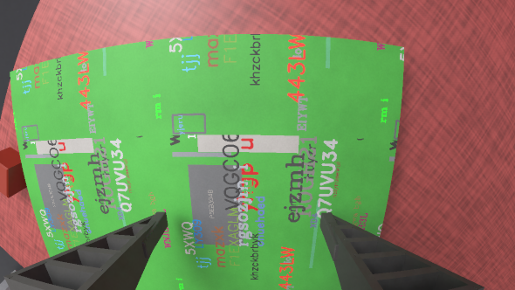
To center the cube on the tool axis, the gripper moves seventeen centimetres to the left and two centimetres up.
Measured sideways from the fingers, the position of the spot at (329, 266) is five centimetres to the right.
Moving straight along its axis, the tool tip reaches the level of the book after one centimetre.
